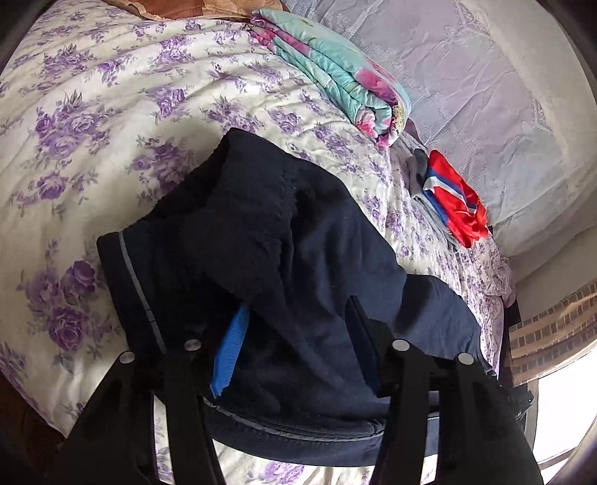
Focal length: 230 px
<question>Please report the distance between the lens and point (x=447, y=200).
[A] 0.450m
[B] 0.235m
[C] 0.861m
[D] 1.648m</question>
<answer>[A]</answer>
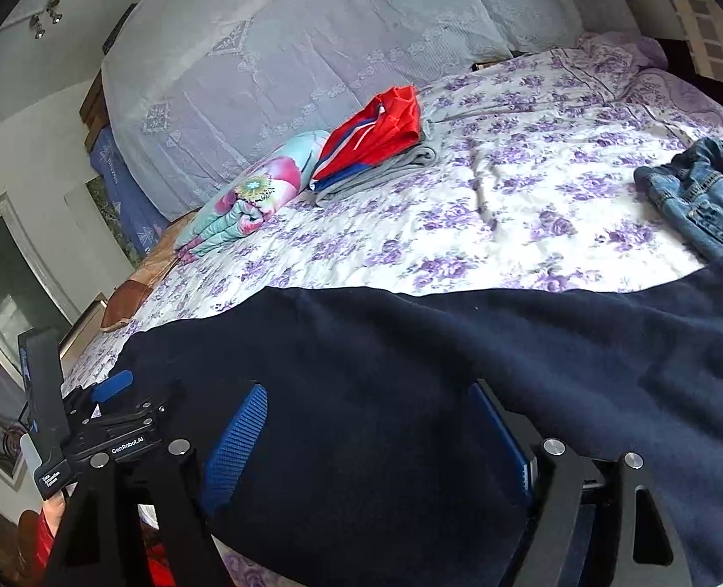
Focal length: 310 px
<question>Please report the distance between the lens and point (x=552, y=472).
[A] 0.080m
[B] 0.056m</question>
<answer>[B]</answer>
